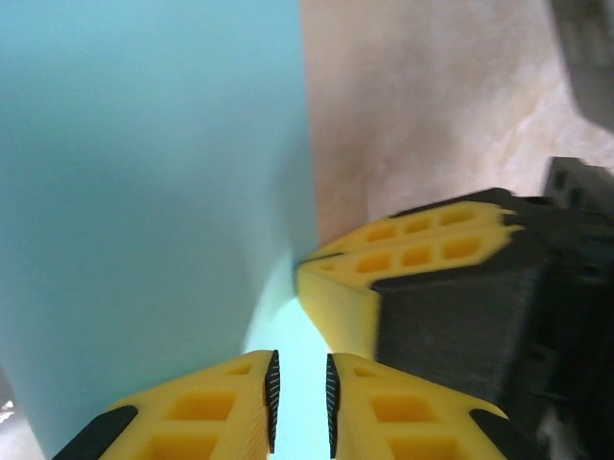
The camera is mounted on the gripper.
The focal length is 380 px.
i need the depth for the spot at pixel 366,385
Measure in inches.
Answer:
2.8
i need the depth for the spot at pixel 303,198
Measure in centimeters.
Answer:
12.3
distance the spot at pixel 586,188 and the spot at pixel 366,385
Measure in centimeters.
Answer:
8.8
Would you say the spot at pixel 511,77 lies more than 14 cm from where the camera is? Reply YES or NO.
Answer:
YES
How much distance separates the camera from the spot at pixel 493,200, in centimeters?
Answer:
11.4
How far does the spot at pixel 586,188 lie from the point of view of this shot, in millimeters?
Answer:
107
